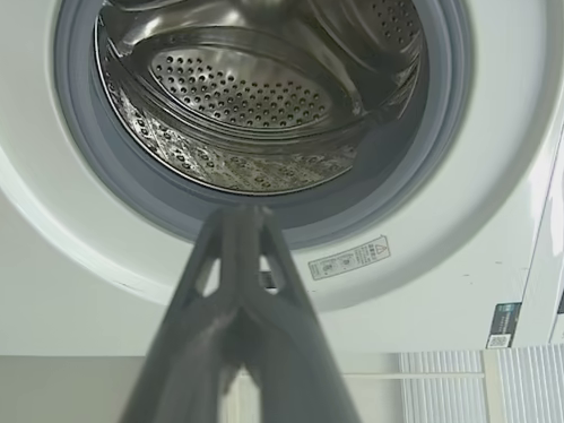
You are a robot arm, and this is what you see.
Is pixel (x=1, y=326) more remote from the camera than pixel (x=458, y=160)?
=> Yes.
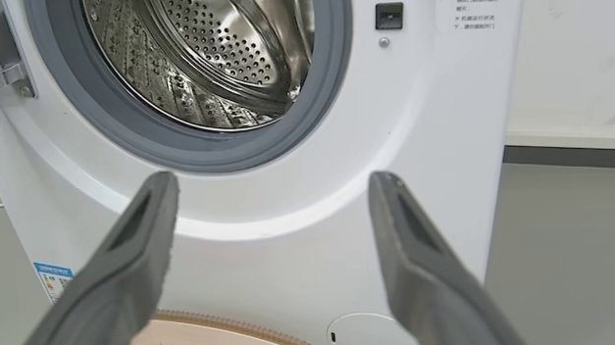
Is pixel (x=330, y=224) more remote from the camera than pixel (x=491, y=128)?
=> Yes.
